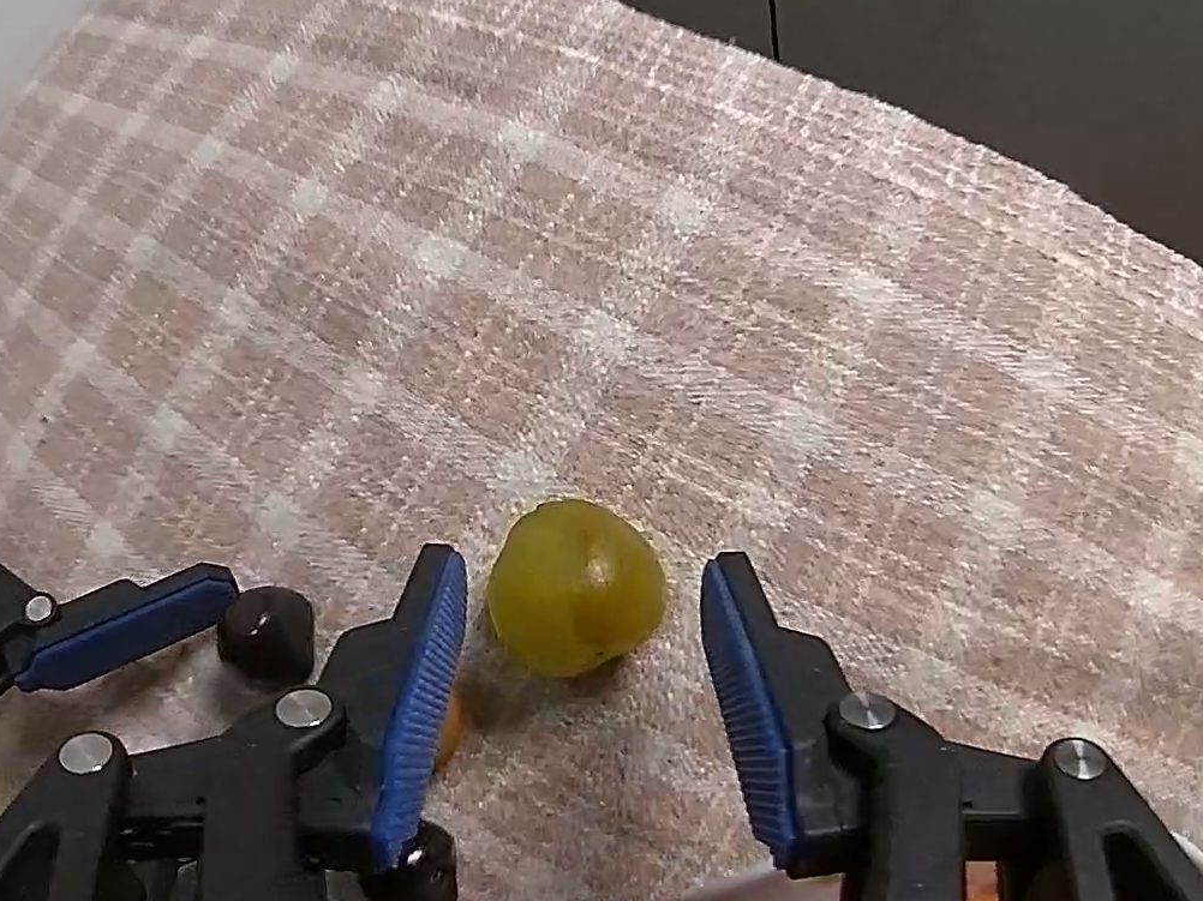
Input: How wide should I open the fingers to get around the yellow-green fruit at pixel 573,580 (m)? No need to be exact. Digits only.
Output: 0.03
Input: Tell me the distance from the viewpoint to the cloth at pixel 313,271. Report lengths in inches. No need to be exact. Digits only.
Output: 7
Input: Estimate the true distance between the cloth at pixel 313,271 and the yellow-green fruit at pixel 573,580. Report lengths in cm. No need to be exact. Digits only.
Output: 11
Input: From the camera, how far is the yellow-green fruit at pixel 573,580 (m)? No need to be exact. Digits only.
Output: 0.13
